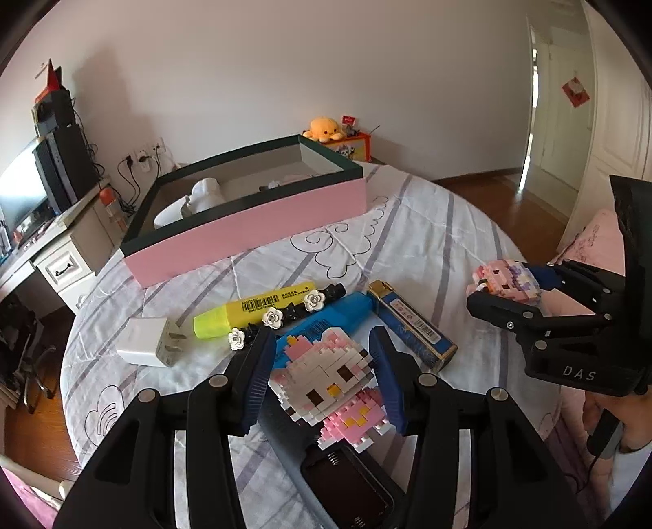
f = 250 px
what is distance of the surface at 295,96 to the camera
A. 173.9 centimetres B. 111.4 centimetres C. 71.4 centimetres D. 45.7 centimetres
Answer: B
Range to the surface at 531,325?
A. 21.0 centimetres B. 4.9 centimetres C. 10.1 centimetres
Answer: C
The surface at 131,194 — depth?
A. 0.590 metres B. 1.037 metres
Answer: B
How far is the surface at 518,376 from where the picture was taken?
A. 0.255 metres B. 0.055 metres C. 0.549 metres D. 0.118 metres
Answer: D
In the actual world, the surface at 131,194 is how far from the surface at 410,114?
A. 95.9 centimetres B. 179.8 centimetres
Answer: B
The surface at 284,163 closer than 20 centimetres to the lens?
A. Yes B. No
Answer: B
